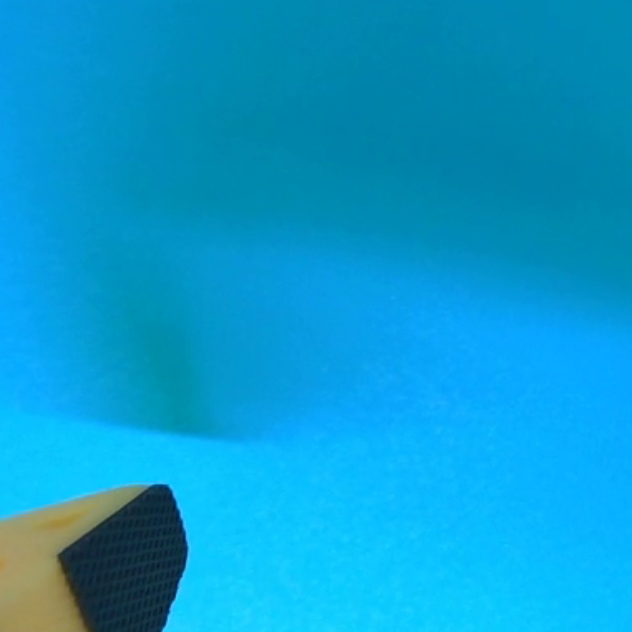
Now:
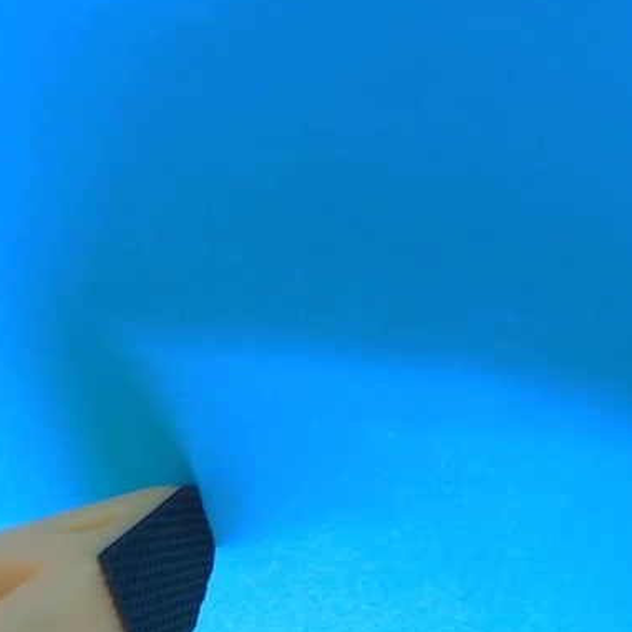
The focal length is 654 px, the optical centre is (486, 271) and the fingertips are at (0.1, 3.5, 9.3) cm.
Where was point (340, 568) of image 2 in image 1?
[337, 500]
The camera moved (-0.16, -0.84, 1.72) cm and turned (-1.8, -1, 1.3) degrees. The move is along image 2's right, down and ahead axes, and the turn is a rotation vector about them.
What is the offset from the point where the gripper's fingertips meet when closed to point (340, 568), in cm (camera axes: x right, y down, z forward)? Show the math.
In image 1: (337, 500)
Lens distortion: small
With the camera's turn undone = (337, 500) rotated by (1.8, 1, -1.3) degrees = (355, 480)
Shift in y = 480 - 568 = -88 px
Pixels from centre = 480 - 271 = 209 px
Depth = (focal length * move down - pixels from centre * move ahead) / shift = (654 * (-0.84) - 209 * 1.72) / (-88) = (-549.36 - 359.48) / (-88) = -908.84 / (-88) = 10.3 cm
Right of the camera = (x - centre x) * depth / focal length = (340 - 486) * 10.3 / 654 = -2.3 cm
Down from the camera = (y - centre y) * depth / focal length = (568 - 271) * 10.3 / 654 = 4.7 cm
Offset = (right, down, depth) - fingertips = (-2.3, 4.7, 10.3) - (0.1, 3.5, 9.3) = (-2.4, 1.2, 1.0) cm
Would the fingertips close on that exact spot? maybe
